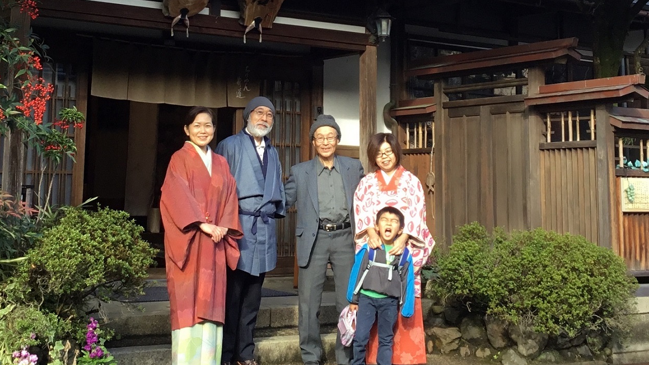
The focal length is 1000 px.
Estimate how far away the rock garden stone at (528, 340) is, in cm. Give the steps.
Endpoints: (508, 329), (544, 347)
Physical size ≈ 34.2 cm
Size in the image = √((544 − 508)² + (347 − 329)²) = 40 px
Depth = focal length × physical size ÷ size in the image = 1000 × 34.2 ÷ 40 = 855.0 cm
